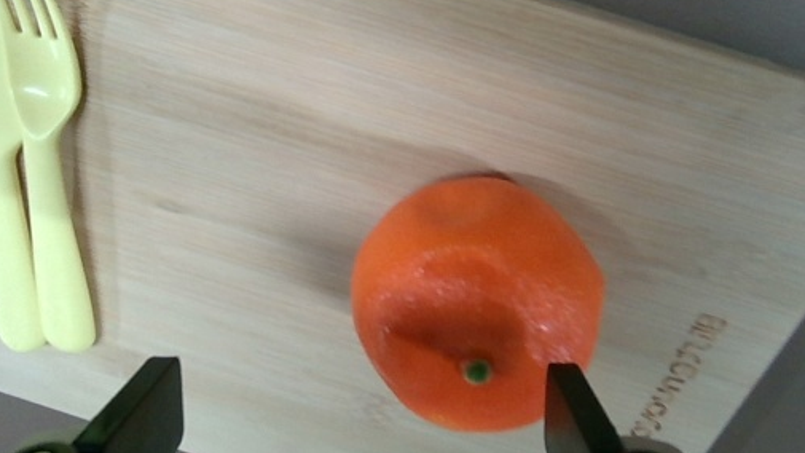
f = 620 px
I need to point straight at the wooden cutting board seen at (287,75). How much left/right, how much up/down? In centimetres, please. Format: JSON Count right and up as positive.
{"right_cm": -2.7, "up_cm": 8.6}

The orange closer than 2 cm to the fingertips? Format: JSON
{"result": false}

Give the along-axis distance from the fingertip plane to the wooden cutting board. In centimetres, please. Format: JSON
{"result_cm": 4.2}

